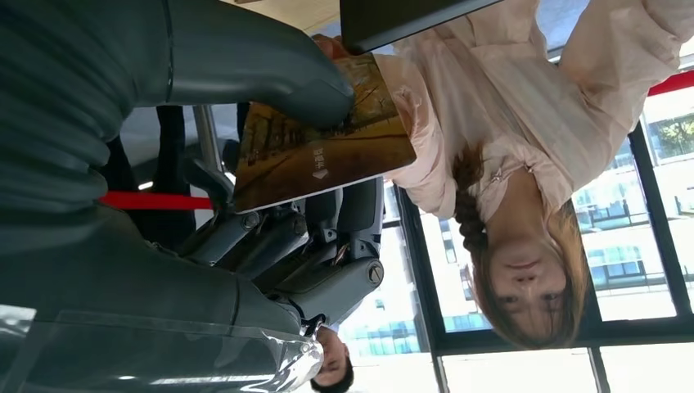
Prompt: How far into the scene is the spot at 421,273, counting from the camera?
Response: 3432 mm

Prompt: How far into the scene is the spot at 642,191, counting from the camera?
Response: 2685 mm

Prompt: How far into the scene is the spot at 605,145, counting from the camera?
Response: 634 mm

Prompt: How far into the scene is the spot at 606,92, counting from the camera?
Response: 606 mm

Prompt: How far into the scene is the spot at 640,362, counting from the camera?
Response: 2724 mm

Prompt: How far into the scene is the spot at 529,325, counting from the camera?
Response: 621 mm

